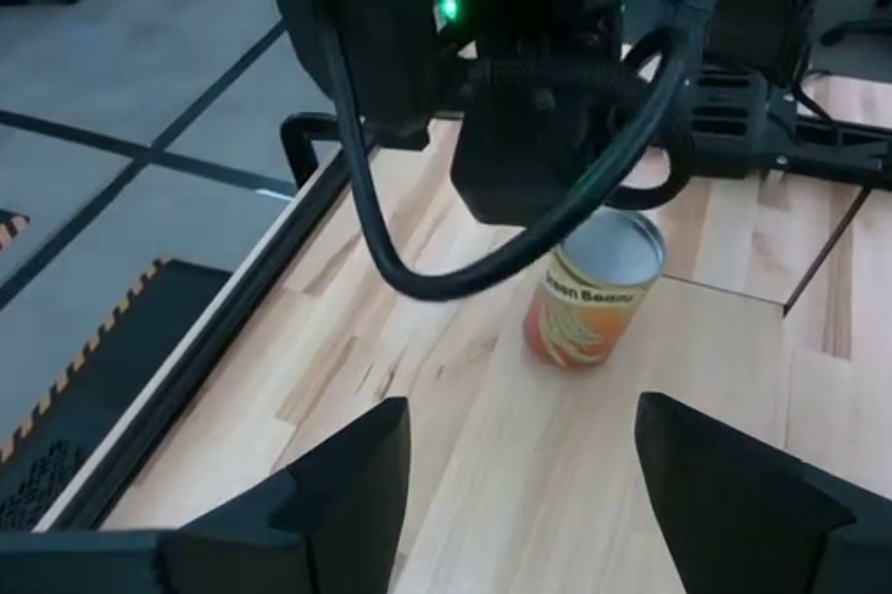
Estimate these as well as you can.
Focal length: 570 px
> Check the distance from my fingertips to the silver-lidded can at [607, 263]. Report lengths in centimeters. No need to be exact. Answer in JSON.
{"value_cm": 25}
